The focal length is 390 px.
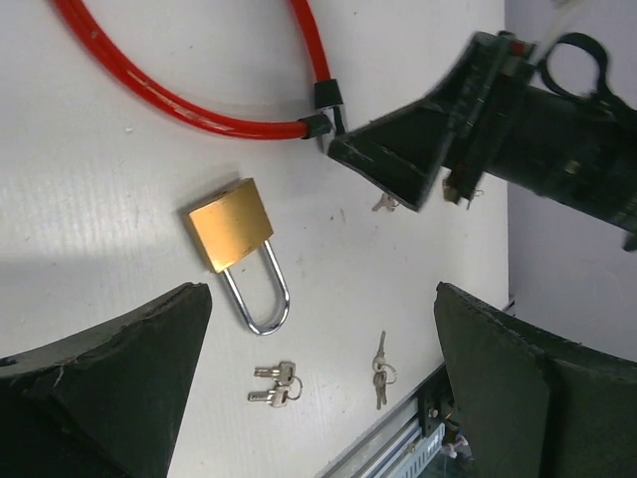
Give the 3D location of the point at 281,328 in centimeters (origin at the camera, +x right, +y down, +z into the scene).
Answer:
(-3.1, 6.9, 31.7)

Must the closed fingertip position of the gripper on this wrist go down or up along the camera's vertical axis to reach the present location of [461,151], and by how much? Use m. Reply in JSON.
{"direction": "up", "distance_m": 0.072}

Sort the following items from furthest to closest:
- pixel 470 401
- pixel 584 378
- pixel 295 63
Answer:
pixel 295 63 → pixel 470 401 → pixel 584 378

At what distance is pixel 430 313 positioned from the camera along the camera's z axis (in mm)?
511

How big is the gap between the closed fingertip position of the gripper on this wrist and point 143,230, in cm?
13.5

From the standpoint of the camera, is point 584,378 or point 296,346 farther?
point 296,346

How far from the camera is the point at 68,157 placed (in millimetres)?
200

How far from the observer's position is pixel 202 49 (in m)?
0.253

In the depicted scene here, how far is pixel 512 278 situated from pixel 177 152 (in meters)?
0.736

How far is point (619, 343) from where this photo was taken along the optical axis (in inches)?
27.10

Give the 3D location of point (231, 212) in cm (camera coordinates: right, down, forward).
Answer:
(-5.8, -2.0, 25.7)

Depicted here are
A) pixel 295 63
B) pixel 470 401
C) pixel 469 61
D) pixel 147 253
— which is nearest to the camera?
pixel 470 401

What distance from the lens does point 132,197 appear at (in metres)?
0.226

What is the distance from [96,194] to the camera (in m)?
0.211

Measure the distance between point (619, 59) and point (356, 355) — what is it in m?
0.643

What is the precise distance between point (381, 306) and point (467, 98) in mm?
263

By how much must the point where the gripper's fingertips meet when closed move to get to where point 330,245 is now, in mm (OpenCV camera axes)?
(11, -16, 209)

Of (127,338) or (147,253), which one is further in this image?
(147,253)

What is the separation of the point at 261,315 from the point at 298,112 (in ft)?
0.545

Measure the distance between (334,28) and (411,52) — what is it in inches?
5.53

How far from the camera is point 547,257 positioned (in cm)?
73.6

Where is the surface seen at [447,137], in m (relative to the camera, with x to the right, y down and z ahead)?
(0.073, -0.060, 0.221)

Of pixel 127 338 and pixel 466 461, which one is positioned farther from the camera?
pixel 466 461

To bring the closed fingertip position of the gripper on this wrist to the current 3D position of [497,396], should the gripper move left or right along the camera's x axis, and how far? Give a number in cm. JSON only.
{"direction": "right", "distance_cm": 4.3}

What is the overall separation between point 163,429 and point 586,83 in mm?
801

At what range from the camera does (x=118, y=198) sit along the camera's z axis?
22.0cm

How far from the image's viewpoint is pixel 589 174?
0.211 m
